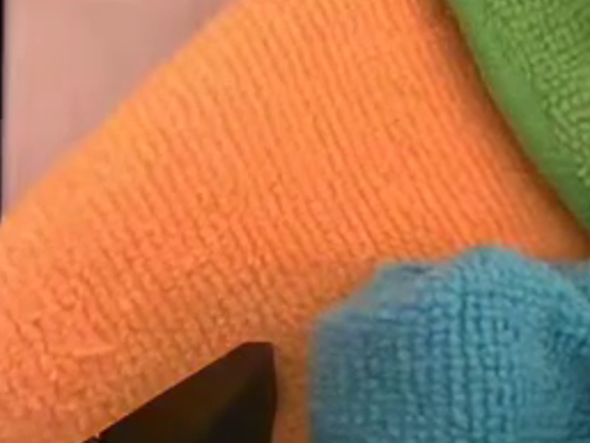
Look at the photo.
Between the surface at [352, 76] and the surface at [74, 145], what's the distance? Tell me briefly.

43 millimetres

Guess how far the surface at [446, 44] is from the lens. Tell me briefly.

About 113 millimetres from the camera.

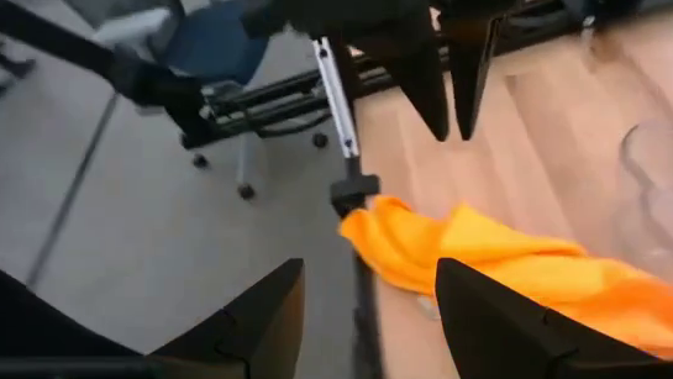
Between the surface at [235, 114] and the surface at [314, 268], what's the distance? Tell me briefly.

872 millimetres

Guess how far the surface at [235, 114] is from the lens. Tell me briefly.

About 633 millimetres from the camera.

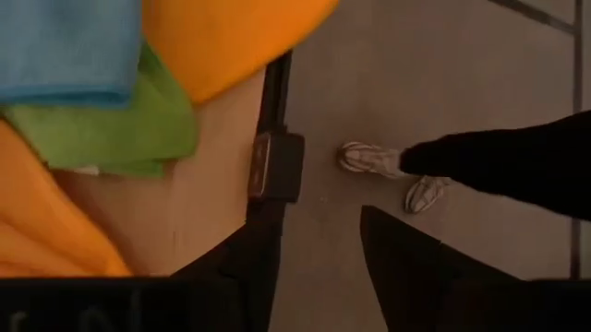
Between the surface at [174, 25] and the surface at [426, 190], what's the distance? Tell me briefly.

1216 millimetres

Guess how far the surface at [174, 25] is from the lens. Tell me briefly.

About 225 millimetres from the camera.

